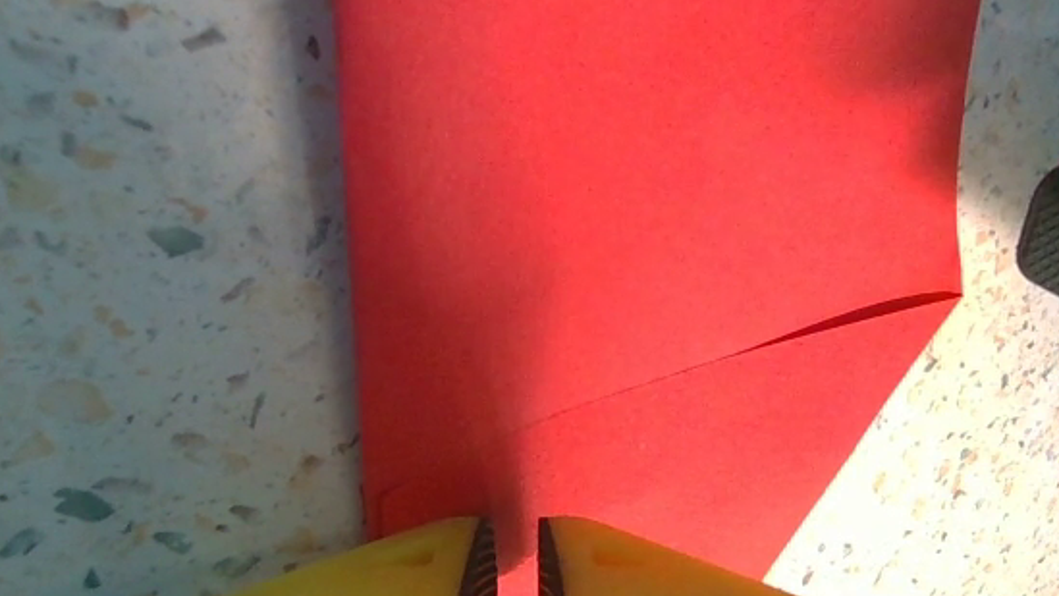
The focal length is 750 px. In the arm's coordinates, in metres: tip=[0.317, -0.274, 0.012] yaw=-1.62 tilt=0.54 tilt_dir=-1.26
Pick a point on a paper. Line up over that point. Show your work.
Paper: at (656, 103)
Spot straight below the gripper: (500, 540)
Gap right in the image ≈ 0.018 m
Gap up in the image ≈ 0.054 m
Image right, in the arm's axes = (cos(yaw), sin(yaw)) = (cos(-1.62), sin(-1.62)) = (-0.049, -0.999)
Image up, in the arm's axes = (-sin(yaw), cos(yaw)) = (0.999, -0.049)
Move = gap right × image right + gap up × image up = 0.018 × (-0.049, -0.999) + 0.054 × (0.999, -0.049) = (0.053, -0.021) m
Goal = tip + move = (0.317, -0.274) + (0.053, -0.021) = (0.370, -0.295) m
Length of the move = √(0.053² + (-0.021)²) = 0.057 m
Lined up before the move (within 0.02 m)? 0.057 ≥ 0.02, so no
